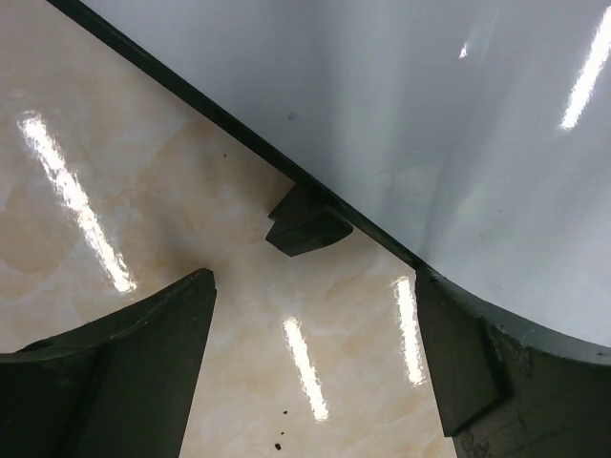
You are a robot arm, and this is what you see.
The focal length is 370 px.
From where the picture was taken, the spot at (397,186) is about 6in away.
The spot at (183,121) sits 5in from the camera.
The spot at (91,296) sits 6in from the camera.
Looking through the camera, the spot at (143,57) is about 4in away.
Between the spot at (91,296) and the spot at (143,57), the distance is 4in.
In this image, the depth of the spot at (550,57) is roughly 6in.
